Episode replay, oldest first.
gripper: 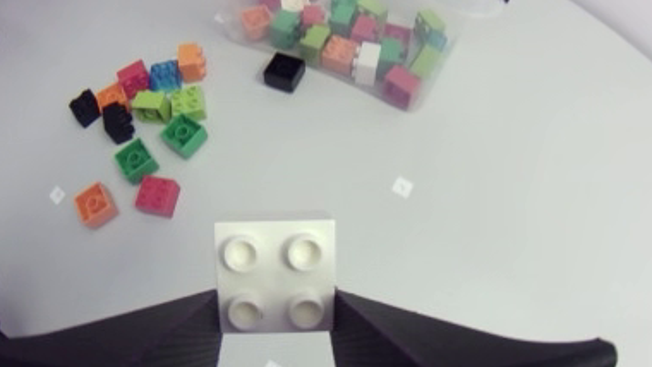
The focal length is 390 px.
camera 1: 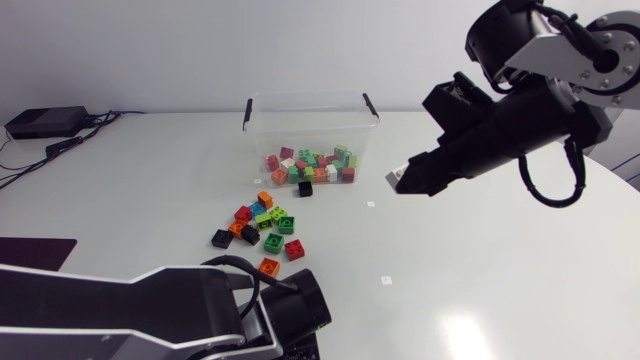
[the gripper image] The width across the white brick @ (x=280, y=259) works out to 3.0 cm.
